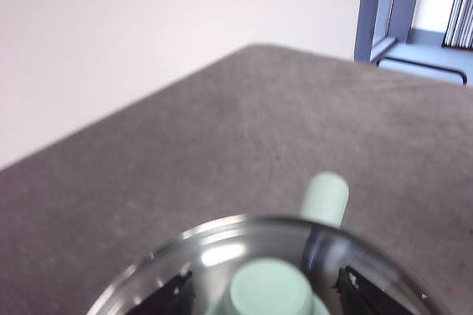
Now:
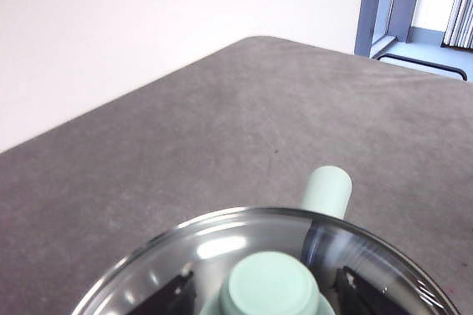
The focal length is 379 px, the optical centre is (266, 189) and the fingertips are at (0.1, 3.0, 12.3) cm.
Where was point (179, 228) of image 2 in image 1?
[185, 238]
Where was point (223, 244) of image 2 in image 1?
[226, 251]
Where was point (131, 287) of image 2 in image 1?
[139, 293]
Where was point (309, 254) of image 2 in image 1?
[309, 259]
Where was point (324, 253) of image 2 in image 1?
[323, 258]
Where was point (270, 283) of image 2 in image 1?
[268, 290]
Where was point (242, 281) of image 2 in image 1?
[242, 287]
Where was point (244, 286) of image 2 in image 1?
[244, 291]
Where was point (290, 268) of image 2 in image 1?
[287, 275]
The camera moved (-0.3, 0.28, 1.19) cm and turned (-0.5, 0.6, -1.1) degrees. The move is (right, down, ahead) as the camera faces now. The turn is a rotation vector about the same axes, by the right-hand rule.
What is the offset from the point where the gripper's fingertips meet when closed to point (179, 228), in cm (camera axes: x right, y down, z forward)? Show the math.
In image 1: (185, 238)
Lens distortion: small
Without the rotation = (185, 238) rotated by (0.5, -0.6, 1.1) degrees = (180, 233)
Parallax in y = 233 - 228 = 5 px, too small to triangulate
Estimated depth ~ 19.1 cm
Right of the camera = (x - centre x) * depth / focal length = (179 - 266) * 19.1 / 379 = -4.4 cm
Down from the camera = (y - centre y) * depth / focal length = (228 - 189) * 19.1 / 379 = 2.0 cm
Offset = (right, down, depth) - fingertips = (-4.4, 2.0, 19.1) - (0.1, 3.0, 12.3) = (-4.5, -1.0, 6.8) cm
Is that point where the fingertips would close? no
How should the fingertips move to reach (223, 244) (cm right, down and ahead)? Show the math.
In image 1: (226, 251)
Lens distortion: small
Without the rotation = (226, 251) rotated by (0.5, -0.6, 1.1) degrees = (221, 247)
Parallax in y = 247 - 244 = 3 px, too small to triangulate
Estimated depth ~ 19.6 cm
Right of the camera = (x - centre x) * depth / focal length = (223 - 266) * 19.6 / 379 = -2.2 cm
Down from the camera = (y - centre y) * depth / focal length = (244 - 189) * 19.6 / 379 = 2.8 cm
Offset = (right, down, depth) - fingertips = (-2.2, 2.8, 19.6) - (0.1, 3.0, 12.3) = (-2.3, -0.2, 7.3) cm
Is that point where the fingertips would close? no
